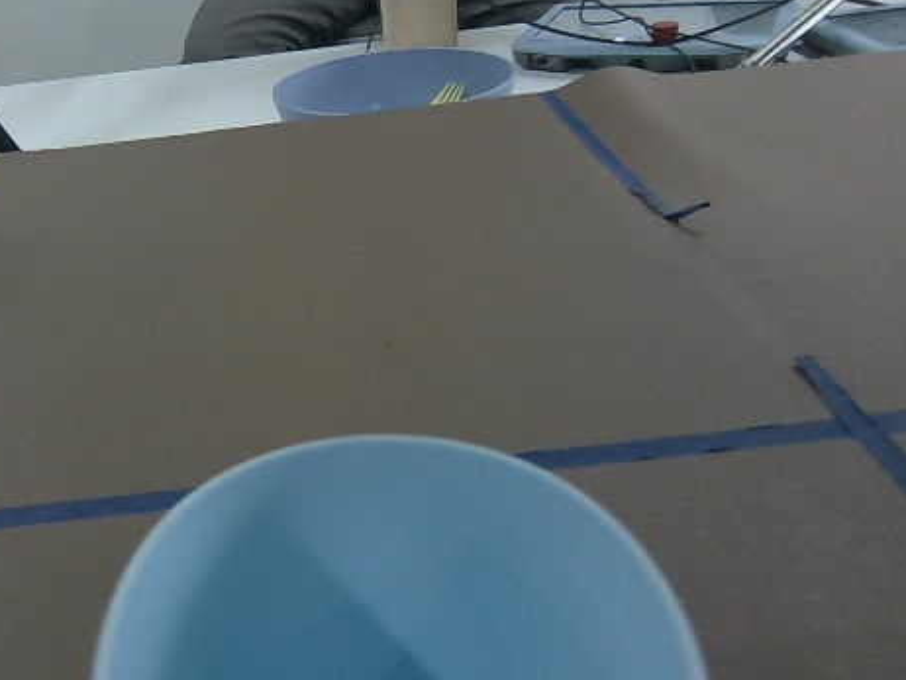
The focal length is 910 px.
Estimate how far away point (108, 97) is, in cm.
117.8
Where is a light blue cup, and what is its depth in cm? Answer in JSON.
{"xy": [377, 598], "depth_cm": 17.6}
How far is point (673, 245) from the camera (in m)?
0.415
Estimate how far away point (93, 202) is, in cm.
55.0
